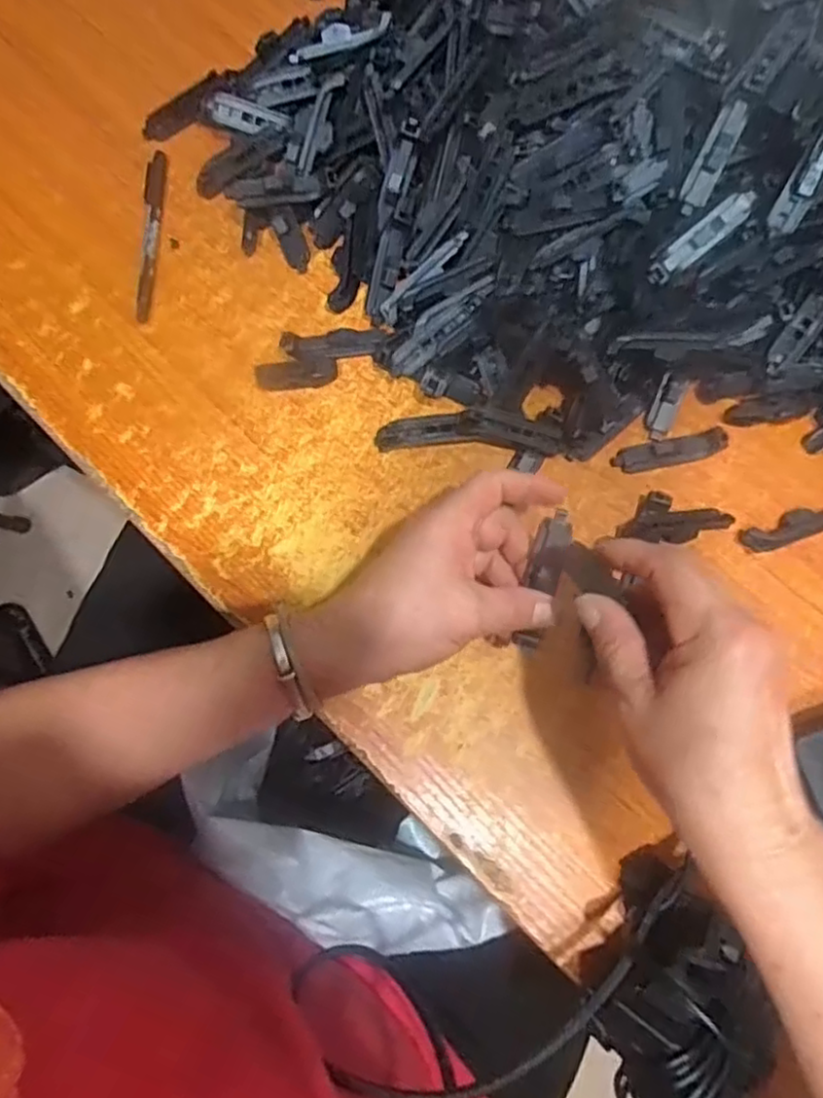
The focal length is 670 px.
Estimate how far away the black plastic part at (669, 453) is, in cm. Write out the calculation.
Edges: (610, 465), (728, 440)
Actual size across the line of sight ≈ 8.0 cm
Apparent size = sqrt((728 - 610)^2 + (465 - 440)^2) = 121 px
Depth = focal length * actual size / apparent size = 670 * 8.0 / 121 = 44.3 cm
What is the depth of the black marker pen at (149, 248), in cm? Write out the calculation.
Edges: (159, 149), (139, 323)
Actual size across the line of sight ≈ 12.3 cm
Apparent size = sqrt((159 - 139)^2 + (323 - 149)^2) = 175 px
Depth = focal length * actual size / apparent size = 670 * 12.3 / 175 = 47.1 cm
